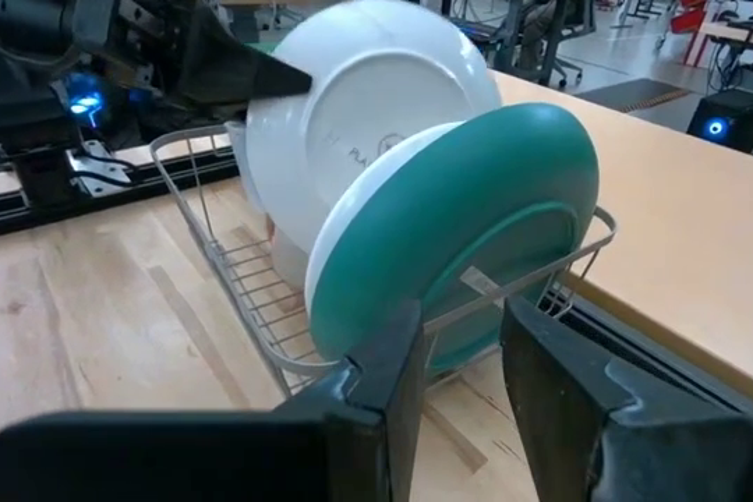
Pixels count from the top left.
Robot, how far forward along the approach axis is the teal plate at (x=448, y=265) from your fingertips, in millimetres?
144

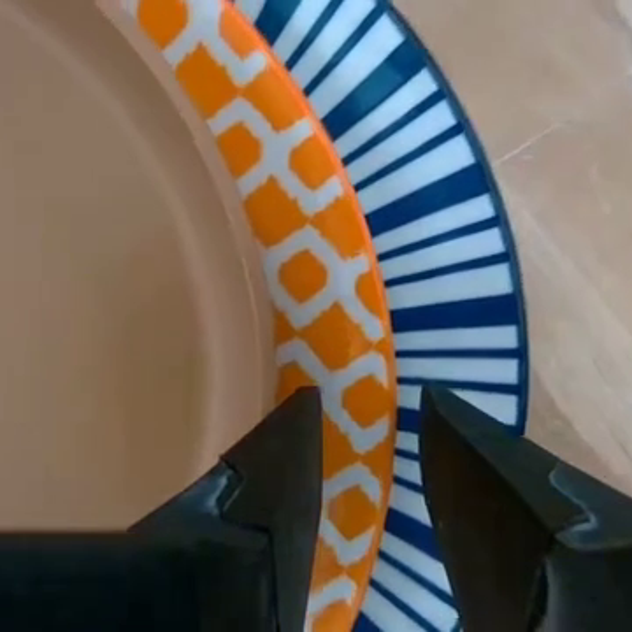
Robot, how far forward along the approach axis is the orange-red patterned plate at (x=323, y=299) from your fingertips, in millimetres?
11

